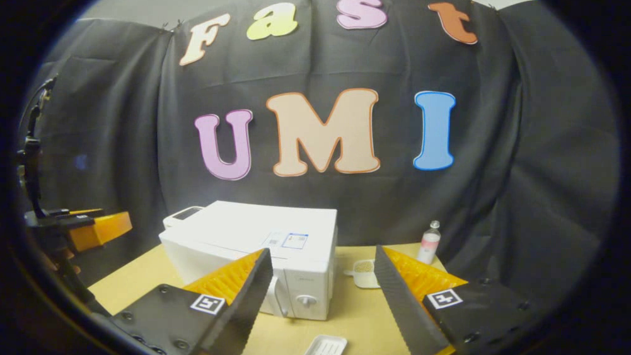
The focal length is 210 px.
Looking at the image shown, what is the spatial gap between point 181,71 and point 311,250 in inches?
39.19

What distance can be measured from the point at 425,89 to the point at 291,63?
1.543 feet

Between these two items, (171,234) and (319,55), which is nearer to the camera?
(171,234)

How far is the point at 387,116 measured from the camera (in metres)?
0.590

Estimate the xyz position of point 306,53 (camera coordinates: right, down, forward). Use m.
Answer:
(-0.032, -0.477, 0.568)

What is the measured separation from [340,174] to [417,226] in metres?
0.384

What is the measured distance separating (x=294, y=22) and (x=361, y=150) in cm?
61.1

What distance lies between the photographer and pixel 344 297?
0.480m

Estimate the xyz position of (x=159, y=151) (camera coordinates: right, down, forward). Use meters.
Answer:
(-0.809, -0.137, 0.799)

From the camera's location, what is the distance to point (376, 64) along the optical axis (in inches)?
21.43

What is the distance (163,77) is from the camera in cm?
68.4

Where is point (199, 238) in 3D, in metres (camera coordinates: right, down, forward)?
(-0.271, 0.166, 0.396)

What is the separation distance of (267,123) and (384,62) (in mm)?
469

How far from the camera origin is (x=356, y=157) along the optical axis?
0.645 metres

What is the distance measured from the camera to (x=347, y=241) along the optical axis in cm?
74.1

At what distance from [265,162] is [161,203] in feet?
2.458

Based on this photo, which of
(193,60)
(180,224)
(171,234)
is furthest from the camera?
(193,60)

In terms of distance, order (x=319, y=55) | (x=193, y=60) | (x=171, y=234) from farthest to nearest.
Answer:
(x=193, y=60) → (x=319, y=55) → (x=171, y=234)

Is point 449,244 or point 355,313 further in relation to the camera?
point 449,244

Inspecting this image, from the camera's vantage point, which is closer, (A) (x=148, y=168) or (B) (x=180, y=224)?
(B) (x=180, y=224)

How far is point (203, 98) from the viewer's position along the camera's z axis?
675mm

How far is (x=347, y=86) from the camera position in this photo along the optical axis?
1.905 ft

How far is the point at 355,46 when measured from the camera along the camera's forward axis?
538 millimetres
